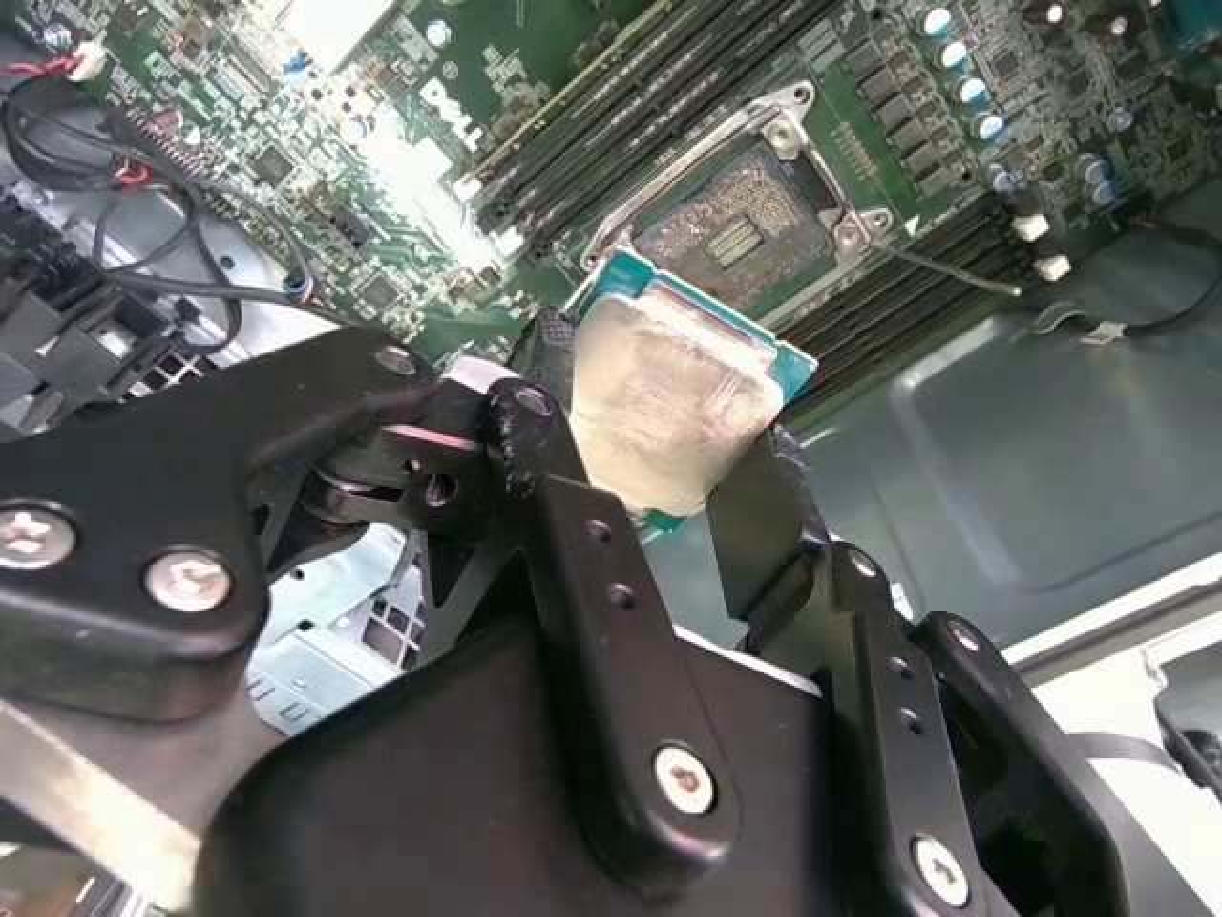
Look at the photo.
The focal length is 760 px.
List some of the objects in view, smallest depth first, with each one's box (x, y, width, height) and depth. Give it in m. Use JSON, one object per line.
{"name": "black plastic bracket", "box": [0, 329, 435, 391], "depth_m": 0.073}
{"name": "black cable", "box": [57, 285, 63, 46], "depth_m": 0.247}
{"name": "black memory slot", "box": [481, 0, 304, 227], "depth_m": 0.251}
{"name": "black memory slot", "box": [477, 0, 258, 214], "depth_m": 0.259}
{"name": "green motherboard", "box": [17, 0, 1201, 359], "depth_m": 0.274}
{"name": "black cable", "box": [1022, 218, 200, 122], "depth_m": 0.275}
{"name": "black memory slot", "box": [525, 0, 311, 256], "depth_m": 0.276}
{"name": "metal CPU socket", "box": [634, 143, 200, 170], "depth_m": 0.284}

